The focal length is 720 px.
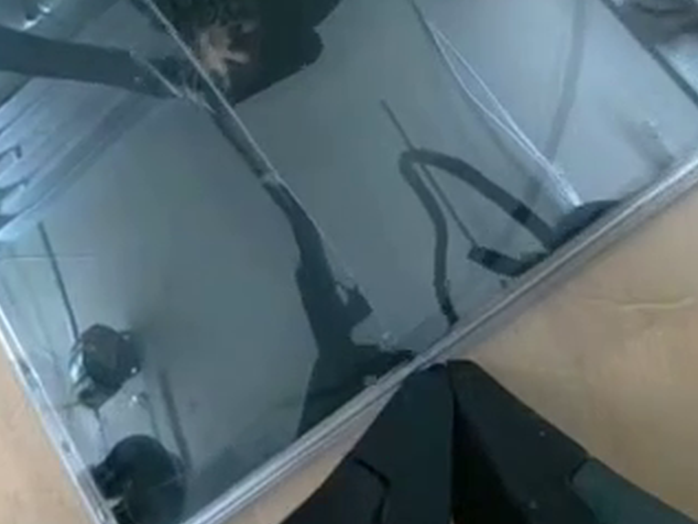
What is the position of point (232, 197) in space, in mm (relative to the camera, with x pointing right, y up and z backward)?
(-19, 11, -118)

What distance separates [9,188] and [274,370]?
2.47 inches

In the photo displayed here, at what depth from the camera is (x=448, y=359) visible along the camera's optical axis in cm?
9.7

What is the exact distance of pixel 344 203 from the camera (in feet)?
0.35

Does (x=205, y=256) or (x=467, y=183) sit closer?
(x=467, y=183)

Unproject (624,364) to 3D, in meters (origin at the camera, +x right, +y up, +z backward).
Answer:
(0.034, -0.013, -0.085)

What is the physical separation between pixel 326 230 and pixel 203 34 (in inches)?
1.61

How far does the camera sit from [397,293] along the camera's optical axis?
101mm

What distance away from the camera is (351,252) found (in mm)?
107

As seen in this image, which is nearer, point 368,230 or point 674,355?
point 674,355

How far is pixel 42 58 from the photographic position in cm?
13.3

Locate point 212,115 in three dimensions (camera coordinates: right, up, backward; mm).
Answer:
(-23, 24, -120)

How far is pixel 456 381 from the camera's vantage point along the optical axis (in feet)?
0.31

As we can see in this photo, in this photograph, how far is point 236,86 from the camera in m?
0.12

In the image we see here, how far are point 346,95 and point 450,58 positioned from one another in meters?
0.02

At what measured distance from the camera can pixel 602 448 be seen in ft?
0.28

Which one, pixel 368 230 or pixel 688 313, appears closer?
pixel 688 313

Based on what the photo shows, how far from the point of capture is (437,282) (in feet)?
0.32

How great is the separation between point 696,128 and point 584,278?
23mm

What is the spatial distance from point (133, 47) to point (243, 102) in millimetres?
25

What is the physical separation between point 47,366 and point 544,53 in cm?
9.6
